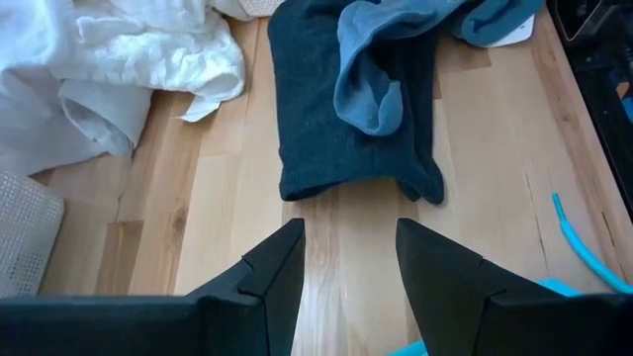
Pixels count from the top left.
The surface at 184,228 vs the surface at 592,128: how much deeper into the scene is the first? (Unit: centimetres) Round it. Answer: 5 cm
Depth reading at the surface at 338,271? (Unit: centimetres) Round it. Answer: 24 cm
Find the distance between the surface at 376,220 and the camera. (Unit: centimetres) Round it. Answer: 24 cm
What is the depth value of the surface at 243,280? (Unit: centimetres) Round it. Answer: 7 cm
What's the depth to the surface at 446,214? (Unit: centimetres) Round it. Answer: 23 cm
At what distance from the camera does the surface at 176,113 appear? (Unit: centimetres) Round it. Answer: 33 cm
